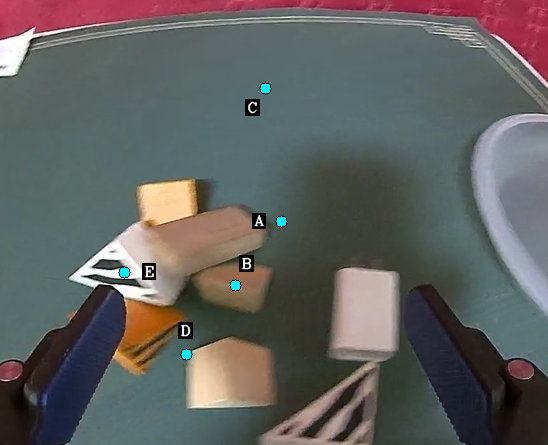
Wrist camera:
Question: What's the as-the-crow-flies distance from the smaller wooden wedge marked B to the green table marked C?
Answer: They're about 208 millimeters apart.

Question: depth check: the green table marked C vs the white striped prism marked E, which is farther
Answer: Farther: the green table

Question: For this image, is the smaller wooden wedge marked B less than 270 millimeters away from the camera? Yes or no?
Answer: yes

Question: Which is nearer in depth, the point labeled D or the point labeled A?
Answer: Going with the point labeled D.

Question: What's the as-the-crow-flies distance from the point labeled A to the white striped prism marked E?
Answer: Just about 101 millimeters.

